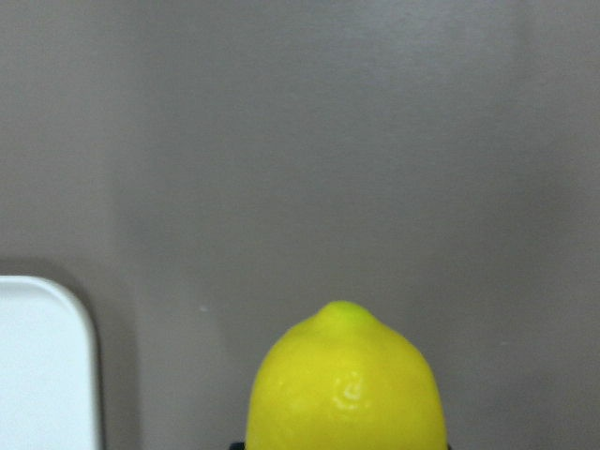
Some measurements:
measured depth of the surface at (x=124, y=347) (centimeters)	22.1
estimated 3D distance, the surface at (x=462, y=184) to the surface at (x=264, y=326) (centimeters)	11.6
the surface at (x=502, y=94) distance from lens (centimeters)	19.6
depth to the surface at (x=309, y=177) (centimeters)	20.8
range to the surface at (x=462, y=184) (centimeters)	20.0
